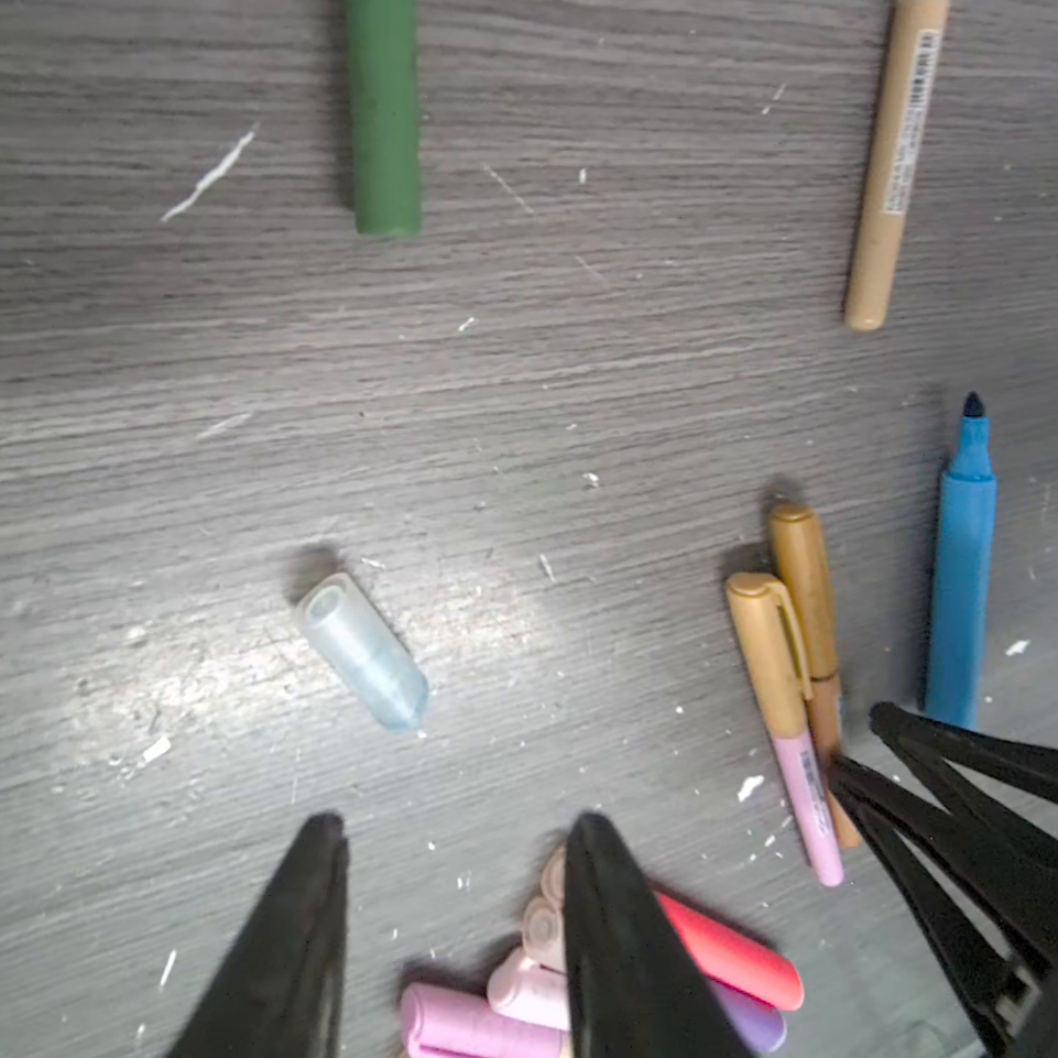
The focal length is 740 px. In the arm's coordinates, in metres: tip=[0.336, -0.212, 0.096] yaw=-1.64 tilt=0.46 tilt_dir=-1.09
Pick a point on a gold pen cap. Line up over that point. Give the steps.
Gold pen cap: pixel (765, 620)
Going straight down, the gripper lands at: (307, 610)
Offset right in the picture ≈ 0.133 m
Offset up in the picture ≈ -0.027 m
Picture right, in the arm's axes = (cos(yaw), sin(yaw)) = (cos(-1.64), sin(-1.64)) = (-0.069, -0.998)
Picture up, in the arm's axes = (-sin(yaw), cos(yaw)) = (0.998, -0.069)
Move = offset right × picture right + offset up × picture up = 0.133 × (-0.069, -0.998) + (-0.027) × (0.998, -0.069) = (-0.036, -0.131) m
New position = tip + move = (0.336, -0.212) + (-0.036, -0.131) = (0.300, -0.343) m
Distance to move = √((-0.036)² + (-0.131)²) = 0.136 m
Already lined up (within 0.02 m)? 0.136 ≥ 0.02, so no
